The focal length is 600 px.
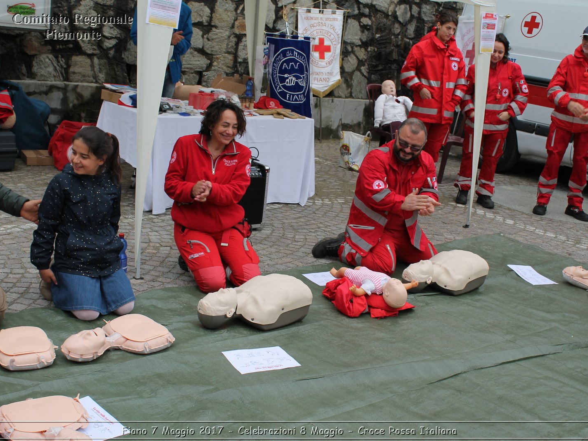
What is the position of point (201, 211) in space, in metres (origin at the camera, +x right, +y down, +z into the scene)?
(-0.62, -0.06, 3.96)

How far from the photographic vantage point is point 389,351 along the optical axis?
318cm

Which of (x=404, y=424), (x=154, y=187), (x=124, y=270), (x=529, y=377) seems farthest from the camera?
(x=154, y=187)

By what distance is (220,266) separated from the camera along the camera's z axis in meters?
3.86

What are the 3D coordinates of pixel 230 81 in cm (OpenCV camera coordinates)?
(-71, -156, 668)

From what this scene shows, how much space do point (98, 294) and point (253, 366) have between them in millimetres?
1020

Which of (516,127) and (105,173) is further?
(516,127)

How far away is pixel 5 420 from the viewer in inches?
86.6

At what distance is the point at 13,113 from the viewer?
613 centimetres

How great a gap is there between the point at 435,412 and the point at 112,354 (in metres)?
1.54

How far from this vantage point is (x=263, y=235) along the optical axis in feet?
16.6

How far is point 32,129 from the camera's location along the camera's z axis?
6.82 m

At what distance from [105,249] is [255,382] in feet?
3.90

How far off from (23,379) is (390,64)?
8843 mm

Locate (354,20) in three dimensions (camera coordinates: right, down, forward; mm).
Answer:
(994, -3279, 9765)

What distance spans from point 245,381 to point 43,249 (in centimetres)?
135

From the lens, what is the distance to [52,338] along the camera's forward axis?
2992 millimetres

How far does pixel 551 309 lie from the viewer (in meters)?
4.05

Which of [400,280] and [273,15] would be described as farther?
[273,15]

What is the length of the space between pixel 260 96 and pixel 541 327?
4.26 metres

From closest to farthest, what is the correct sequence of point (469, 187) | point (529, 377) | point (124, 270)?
point (529, 377) → point (124, 270) → point (469, 187)

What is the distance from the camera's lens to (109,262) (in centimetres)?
334

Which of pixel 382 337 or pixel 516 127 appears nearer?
pixel 382 337
